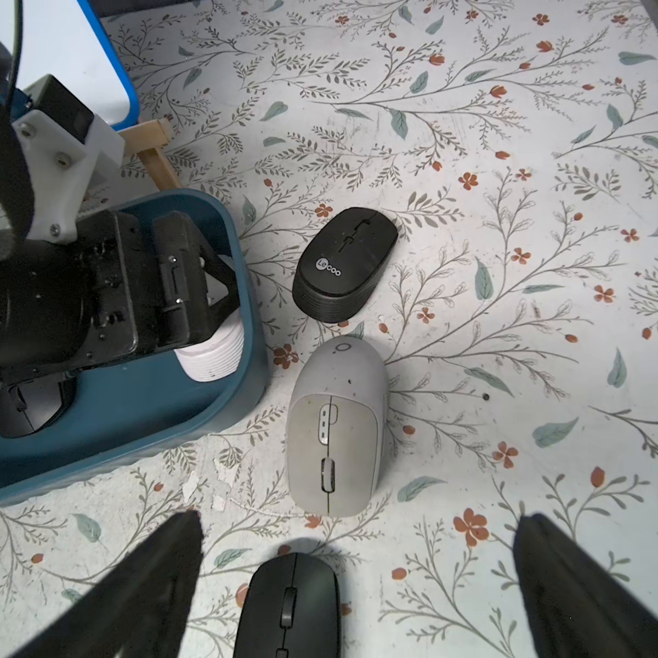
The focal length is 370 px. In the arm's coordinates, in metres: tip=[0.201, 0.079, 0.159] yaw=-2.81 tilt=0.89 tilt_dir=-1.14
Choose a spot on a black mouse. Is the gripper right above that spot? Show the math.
Black mouse: pixel (291, 608)
Going straight down, the gripper lands at: (392, 515)
Gap right in the image ≈ -0.054 m
Gap up in the image ≈ -0.043 m
Image right, in the arm's axes = (cos(yaw), sin(yaw)) = (cos(-2.81), sin(-2.81)) = (-0.946, -0.326)
Image up, in the arm's axes = (-sin(yaw), cos(yaw)) = (0.326, -0.946)
Move = gap right · image right + gap up · image up = -0.054 · (-0.946, -0.326) + (-0.043) · (0.326, -0.946) = (0.037, 0.058) m
New position = tip + move = (0.201, 0.079) + (0.037, 0.058) = (0.238, 0.137) m
Distance to move = √(0.037² + 0.058²) = 0.069 m
Lined up (within 0.02 m)? 0.069 ≥ 0.02, so no
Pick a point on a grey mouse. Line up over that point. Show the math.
Grey mouse: pixel (339, 403)
Going straight down, the gripper lands at: (392, 515)
Gap right in the image ≈ -0.029 m
Gap up in the image ≈ 0.058 m
Image right, in the arm's axes = (cos(yaw), sin(yaw)) = (cos(-2.81), sin(-2.81)) = (-0.946, -0.326)
Image up, in the arm's axes = (-sin(yaw), cos(yaw)) = (0.326, -0.946)
Move = gap right · image right + gap up · image up = -0.029 · (-0.946, -0.326) + 0.058 · (0.326, -0.946) = (0.046, -0.045) m
New position = tip + move = (0.201, 0.079) + (0.046, -0.045) = (0.247, 0.034) m
Distance to move = √(0.046² + (-0.045)²) = 0.064 m
Lined up before moving (within 0.02 m)? 0.064 ≥ 0.02, so no
